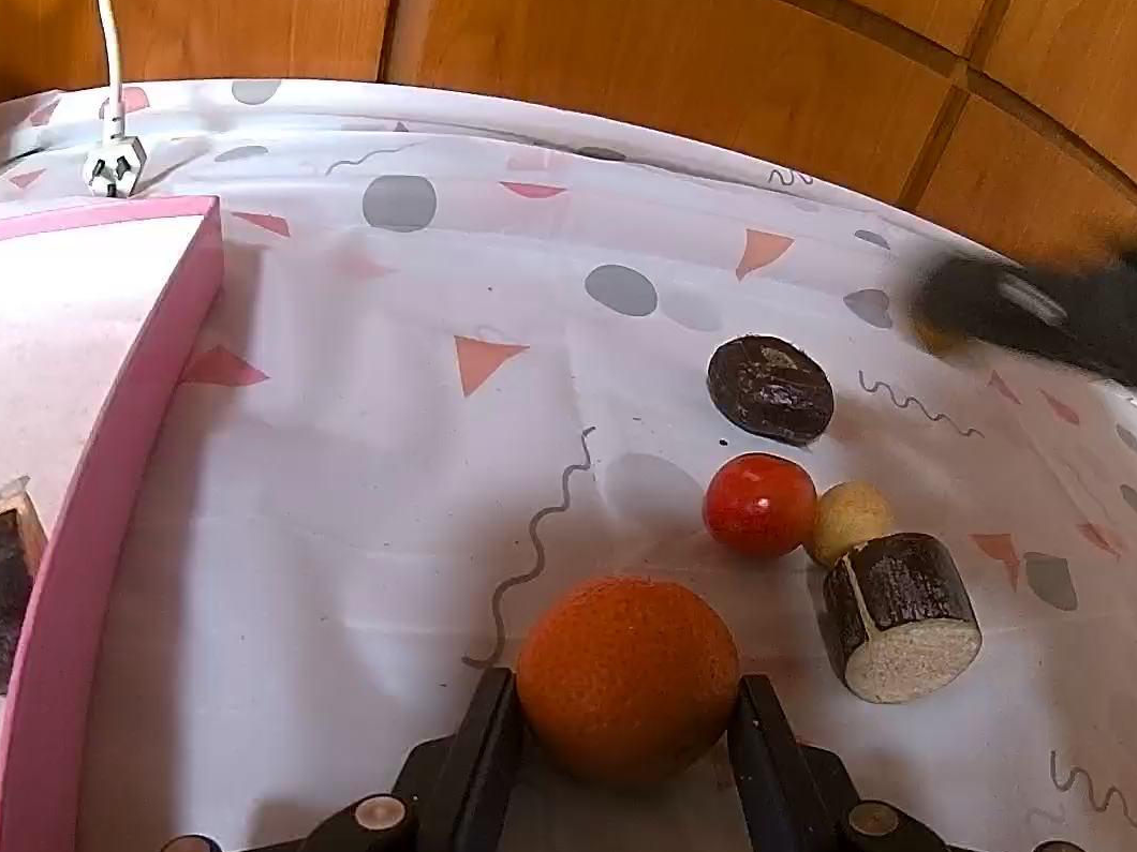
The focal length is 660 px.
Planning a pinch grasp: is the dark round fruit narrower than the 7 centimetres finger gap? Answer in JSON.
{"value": true}

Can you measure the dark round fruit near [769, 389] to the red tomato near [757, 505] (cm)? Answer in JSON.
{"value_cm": 6.1}

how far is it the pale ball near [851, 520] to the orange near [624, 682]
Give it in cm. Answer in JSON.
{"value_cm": 9.1}

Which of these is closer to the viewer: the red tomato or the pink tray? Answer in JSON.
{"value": "pink tray"}

